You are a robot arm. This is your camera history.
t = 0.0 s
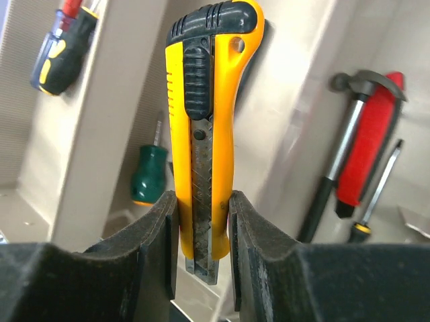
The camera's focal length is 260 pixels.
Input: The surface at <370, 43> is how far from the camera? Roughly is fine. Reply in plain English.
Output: It's 12 in away.
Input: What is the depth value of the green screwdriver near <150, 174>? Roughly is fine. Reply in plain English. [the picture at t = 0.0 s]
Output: That's 10 in.
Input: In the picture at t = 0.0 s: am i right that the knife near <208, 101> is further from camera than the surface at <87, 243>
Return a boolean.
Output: False
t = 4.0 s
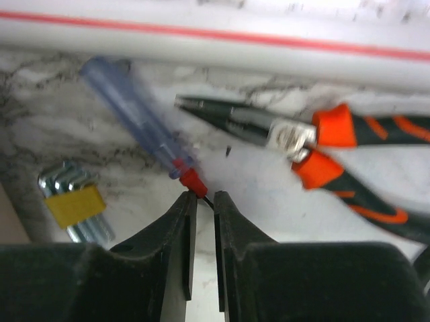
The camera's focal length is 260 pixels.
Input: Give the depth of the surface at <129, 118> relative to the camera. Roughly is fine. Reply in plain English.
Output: Roughly 5 in from the viewpoint.
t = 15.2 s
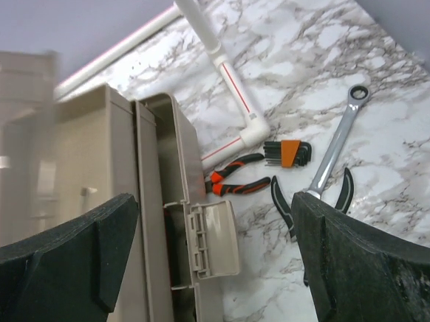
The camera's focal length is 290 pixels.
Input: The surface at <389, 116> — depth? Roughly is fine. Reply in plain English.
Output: I'd say 17 in.
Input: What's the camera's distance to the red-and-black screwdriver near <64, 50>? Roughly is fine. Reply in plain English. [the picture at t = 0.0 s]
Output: Estimated at 9 in.
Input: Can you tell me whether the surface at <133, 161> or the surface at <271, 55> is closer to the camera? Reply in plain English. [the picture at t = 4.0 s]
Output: The surface at <271, 55>.
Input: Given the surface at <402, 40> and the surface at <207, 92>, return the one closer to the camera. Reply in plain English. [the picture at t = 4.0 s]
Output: Going with the surface at <402, 40>.
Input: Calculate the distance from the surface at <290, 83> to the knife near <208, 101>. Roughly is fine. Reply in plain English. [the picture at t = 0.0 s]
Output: Estimated: 5 in.
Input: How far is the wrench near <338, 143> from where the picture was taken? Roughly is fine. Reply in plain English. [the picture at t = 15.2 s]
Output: 17 in, roughly.
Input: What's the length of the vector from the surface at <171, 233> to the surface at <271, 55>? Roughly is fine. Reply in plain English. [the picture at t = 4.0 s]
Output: About 3 in.
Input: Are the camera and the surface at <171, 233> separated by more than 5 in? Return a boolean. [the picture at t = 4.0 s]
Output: False
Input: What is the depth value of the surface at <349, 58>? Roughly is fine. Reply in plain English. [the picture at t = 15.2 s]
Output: Roughly 19 in.
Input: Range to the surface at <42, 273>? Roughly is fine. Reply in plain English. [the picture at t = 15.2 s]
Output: About 3 in.
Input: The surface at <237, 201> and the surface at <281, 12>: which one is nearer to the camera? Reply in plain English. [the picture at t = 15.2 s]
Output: The surface at <237, 201>, it seems.
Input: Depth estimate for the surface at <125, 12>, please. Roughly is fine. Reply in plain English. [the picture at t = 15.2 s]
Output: 25 in or so.
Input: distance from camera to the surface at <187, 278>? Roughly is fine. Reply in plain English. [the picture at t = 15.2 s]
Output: 15 in or so.
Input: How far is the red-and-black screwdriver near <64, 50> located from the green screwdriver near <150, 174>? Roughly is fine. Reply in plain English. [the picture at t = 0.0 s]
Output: They're about 5 in apart.
